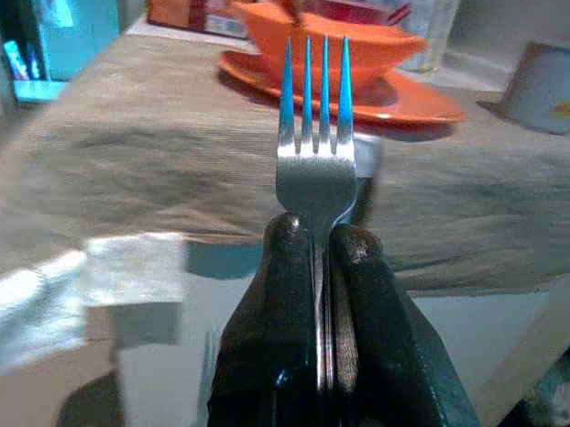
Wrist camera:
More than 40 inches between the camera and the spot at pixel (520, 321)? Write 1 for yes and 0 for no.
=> 0
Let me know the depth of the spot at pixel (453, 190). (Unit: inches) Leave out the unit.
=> 13.5
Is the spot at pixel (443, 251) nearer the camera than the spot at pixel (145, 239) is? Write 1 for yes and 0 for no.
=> 0
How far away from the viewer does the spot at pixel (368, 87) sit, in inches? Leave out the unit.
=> 14.3
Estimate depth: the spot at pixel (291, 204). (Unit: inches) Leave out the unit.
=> 4.4
